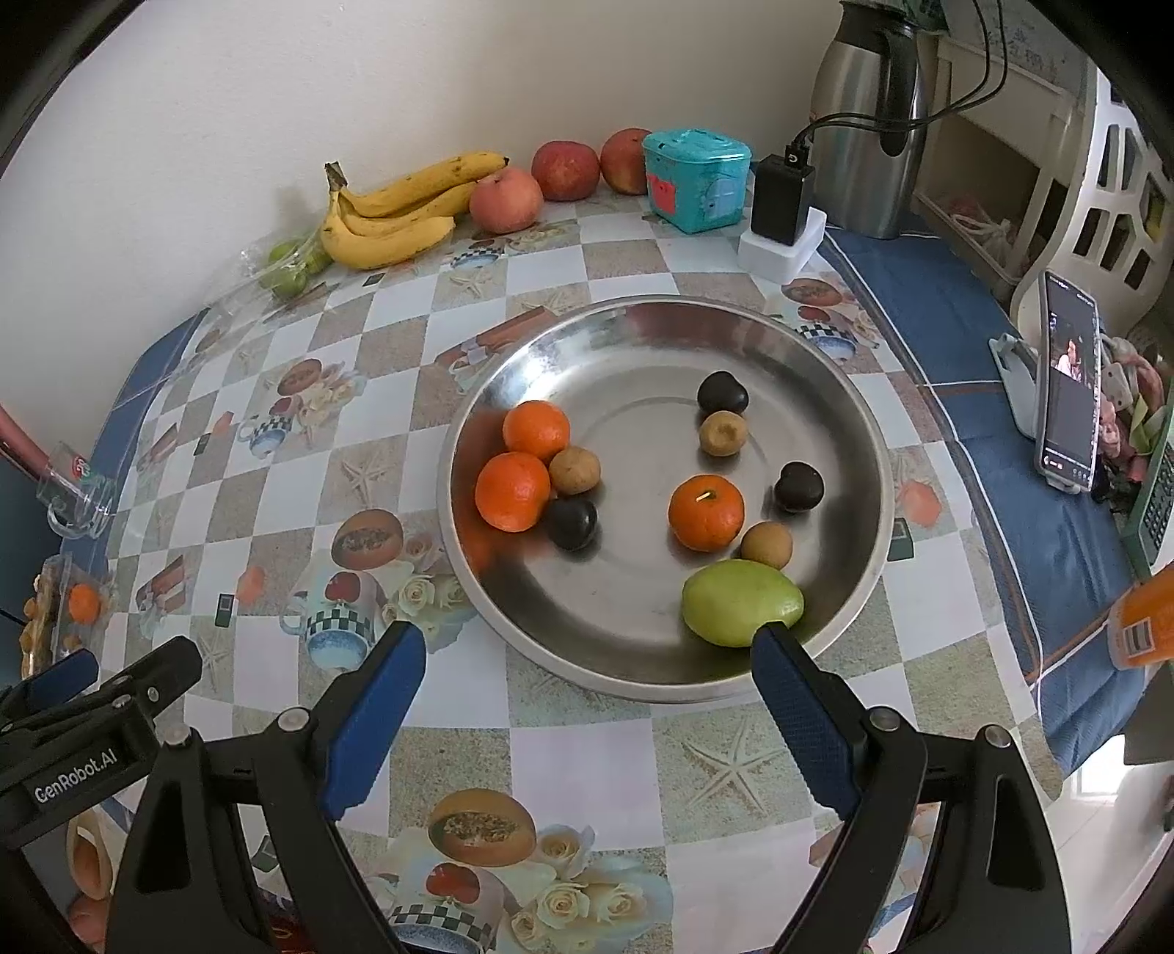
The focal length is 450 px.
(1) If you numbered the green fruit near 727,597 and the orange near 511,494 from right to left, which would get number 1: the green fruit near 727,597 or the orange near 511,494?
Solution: the green fruit
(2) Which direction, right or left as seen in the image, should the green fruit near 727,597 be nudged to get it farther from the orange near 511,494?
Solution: right
